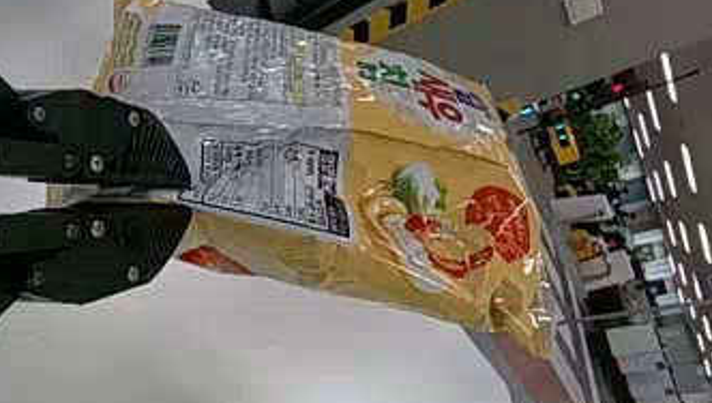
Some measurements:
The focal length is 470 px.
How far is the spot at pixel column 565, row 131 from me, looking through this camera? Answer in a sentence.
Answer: In camera coordinates, the spot at pixel column 565, row 131 has a depth of 858 cm.
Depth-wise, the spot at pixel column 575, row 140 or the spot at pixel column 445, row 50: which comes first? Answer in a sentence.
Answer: The spot at pixel column 575, row 140 and the spot at pixel column 445, row 50 differ in depth, and the closer of them is the spot at pixel column 445, row 50.
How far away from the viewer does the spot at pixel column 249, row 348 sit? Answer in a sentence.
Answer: Relative to the camera, the spot at pixel column 249, row 348 sits at a depth of 45 cm.
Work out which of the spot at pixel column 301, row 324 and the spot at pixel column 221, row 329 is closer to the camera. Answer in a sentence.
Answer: Weighing the spot at pixel column 301, row 324 against the spot at pixel column 221, row 329 for camera distance, the nearer is the spot at pixel column 221, row 329.
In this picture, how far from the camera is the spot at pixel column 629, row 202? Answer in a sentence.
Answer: In this image, the depth of the spot at pixel column 629, row 202 is roughly 859 cm.
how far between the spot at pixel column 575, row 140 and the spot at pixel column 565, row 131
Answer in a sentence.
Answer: A string stretched from the spot at pixel column 575, row 140 to the spot at pixel column 565, row 131 would measure 25 cm.
